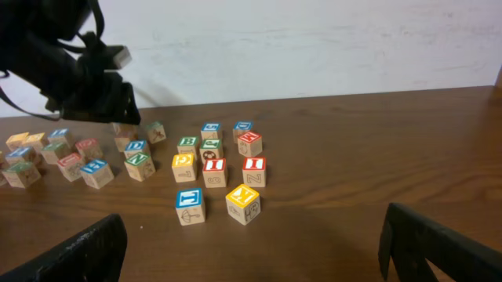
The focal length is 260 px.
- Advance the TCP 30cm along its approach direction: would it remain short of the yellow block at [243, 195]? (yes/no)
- no
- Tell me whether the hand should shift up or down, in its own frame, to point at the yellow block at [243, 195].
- down
